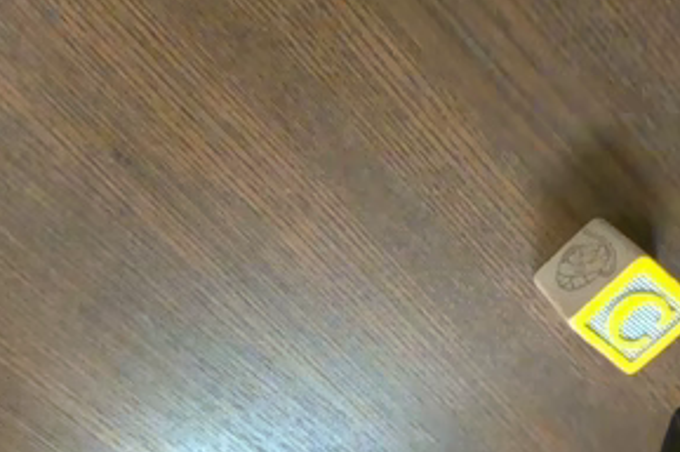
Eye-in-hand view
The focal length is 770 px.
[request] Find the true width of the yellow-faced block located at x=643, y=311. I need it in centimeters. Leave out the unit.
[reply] 2.9
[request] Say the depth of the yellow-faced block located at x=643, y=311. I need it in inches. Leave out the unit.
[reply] 8.8
